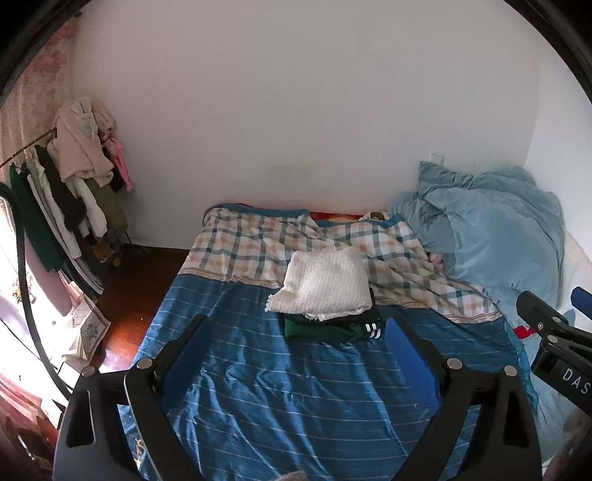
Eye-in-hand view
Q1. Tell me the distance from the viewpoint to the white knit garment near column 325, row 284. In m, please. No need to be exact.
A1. Maybe 0.74 m.

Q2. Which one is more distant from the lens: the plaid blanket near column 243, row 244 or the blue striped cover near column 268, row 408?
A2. The plaid blanket is deeper.

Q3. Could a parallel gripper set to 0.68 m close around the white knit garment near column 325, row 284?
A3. yes

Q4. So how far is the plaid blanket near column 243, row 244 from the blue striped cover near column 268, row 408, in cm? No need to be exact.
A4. About 72 cm, straight-line.

